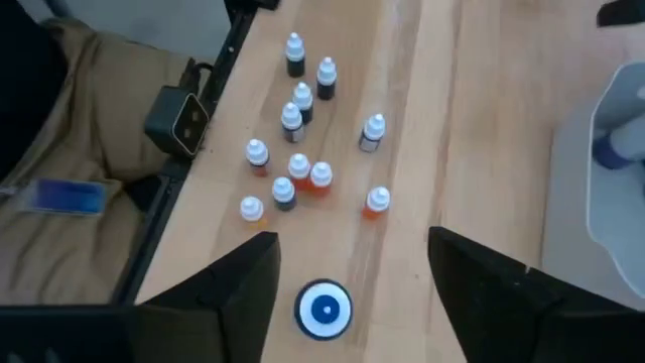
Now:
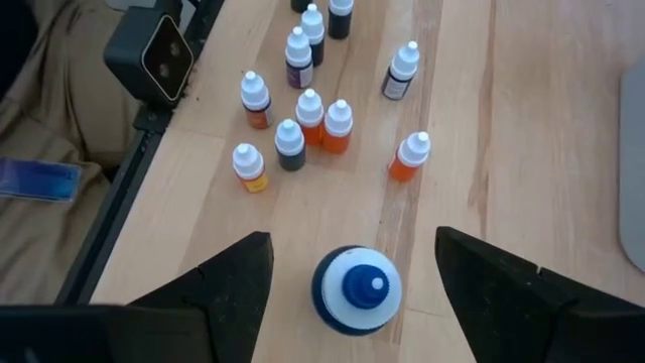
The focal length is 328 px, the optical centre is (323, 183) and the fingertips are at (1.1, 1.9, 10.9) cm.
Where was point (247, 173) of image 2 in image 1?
[251, 218]
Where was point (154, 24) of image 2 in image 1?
[181, 102]
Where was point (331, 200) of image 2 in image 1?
[316, 234]
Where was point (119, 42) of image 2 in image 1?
[155, 116]
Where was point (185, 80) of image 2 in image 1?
[202, 136]
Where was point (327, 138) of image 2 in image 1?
[312, 188]
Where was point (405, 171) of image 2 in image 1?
[373, 214]
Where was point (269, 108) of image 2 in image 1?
[268, 163]
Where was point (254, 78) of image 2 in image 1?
[257, 144]
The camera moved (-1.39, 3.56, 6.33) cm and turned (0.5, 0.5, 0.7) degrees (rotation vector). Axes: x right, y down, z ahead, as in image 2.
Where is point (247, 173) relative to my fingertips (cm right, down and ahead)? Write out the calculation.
Same point in image 1: (251, 218)
Lens distortion: small
With the camera's turn undone = (251, 218) rotated by (-0.5, -0.5, -0.7) degrees = (248, 222)
Parallax in y = 222 - 173 = 49 px
Pixels from centre = 222 - 183 = 39 px
Depth = (focal length * move down - pixels from centre * move ahead) / parallax = (328 * 3.56 - 39 * 6.33) / 49 = (1167.68 - 246.87) / 49 = 920.81 / 49 = 18.8 cm
Right of the camera = (x - centre x) * depth / focal length = (247 - 323) * 18.8 / 328 = -4.4 cm
Down from the camera = (y - centre y) * depth / focal length = (173 - 183) * 18.8 / 328 = -0.6 cm
From the fingertips = (right, down, depth) - fingertips = (-4.4, -0.6, 18.8) - (1.1, 1.9, 10.9) = (-5.5, -2.5, 7.9) cm
If I closed now, would that point be between the fingertips? no
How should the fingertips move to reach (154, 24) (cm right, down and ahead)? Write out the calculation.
Same point in image 1: (181, 102)
Lens distortion: small
With the camera's turn undone = (181, 102) rotated by (-0.5, -0.5, -0.7) degrees = (177, 106)
Parallax in y = 106 - 24 = 82 px
Pixels from centre = 106 - 183 = -77 px
Depth = (focal length * move down - pixels from centre * move ahead) / parallax = (328 * 3.56 - (-77) * 6.33) / 82 = (1167.68 - (-487.41)) / 82 = 1655.09 / 82 = 20.2 cm
Right of the camera = (x - centre x) * depth / focal length = (154 - 323) * 20.2 / 328 = -10.4 cm
Down from the camera = (y - centre y) * depth / focal length = (24 - 183) * 20.2 / 328 = -9.8 cm
From the fingertips = (right, down, depth) - fingertips = (-10.4, -9.8, 20.2) - (1.1, 1.9, 10.9) = (-11.5, -11.7, 9.3) cm
If I closed now, would that point be between the fingertips? no
